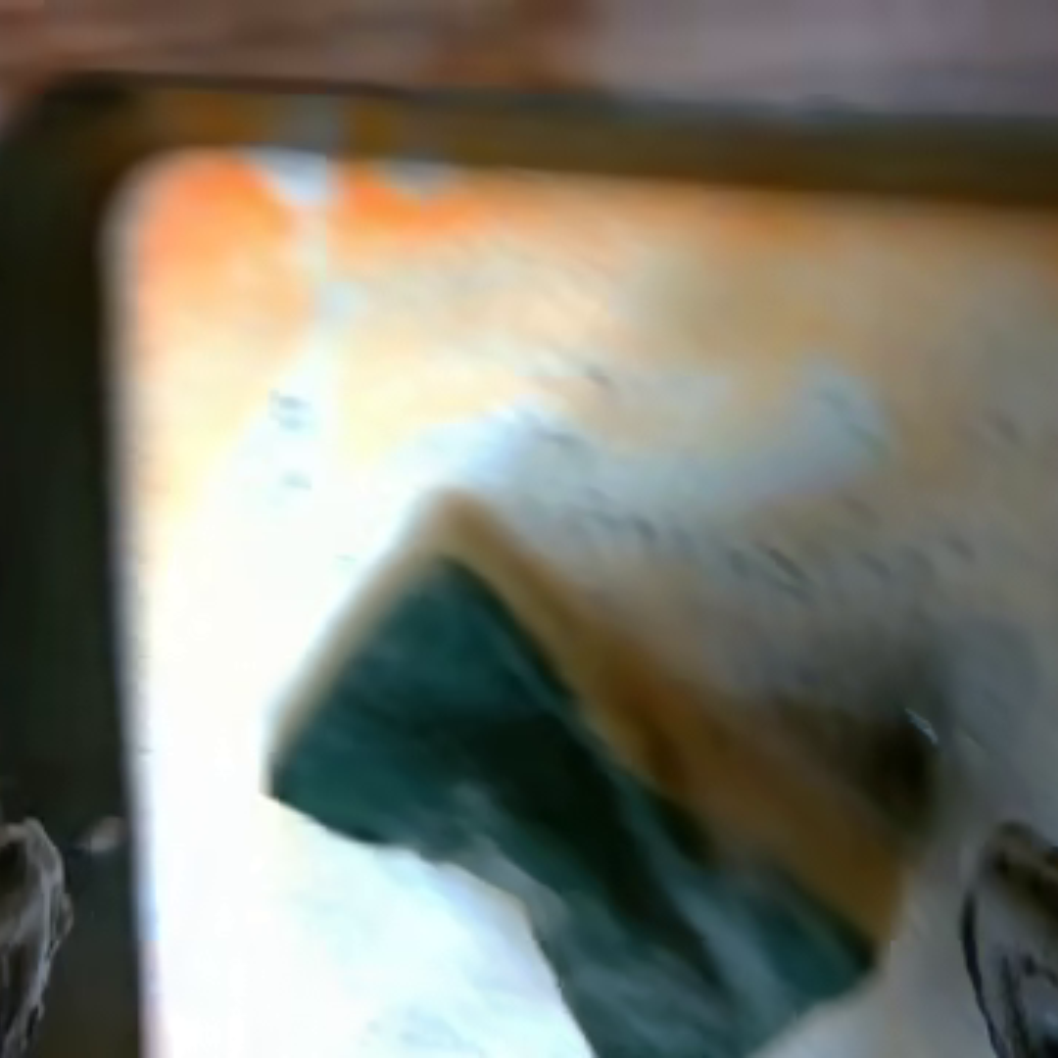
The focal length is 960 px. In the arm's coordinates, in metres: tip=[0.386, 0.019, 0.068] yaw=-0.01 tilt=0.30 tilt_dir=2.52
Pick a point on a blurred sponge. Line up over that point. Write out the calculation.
Blurred sponge: at (574, 794)
Going straight down, the gripper lands at: (603, 645)
Offset right in the image ≈ -0.003 m
Offset up in the image ≈ -0.023 m
Image right, in the arm's axes = (cos(yaw), sin(yaw)) = (cos(-0.01), sin(-0.01)) = (1.000, -0.010)
Image up, in the arm's axes = (-sin(yaw), cos(yaw)) = (0.010, 1.000)
Move = offset right × image right + offset up × image up = -0.003 × (1.000, -0.010) + (-0.023) × (0.010, 1.000) = (-0.003, -0.023) m
New position = tip + move = (0.386, 0.019) + (-0.003, -0.023) = (0.383, -0.004) m
Length of the move = √((-0.003)² + (-0.023)²) = 0.023 m
Already lined up (within 0.02 m)? 0.023 ≥ 0.02, so no
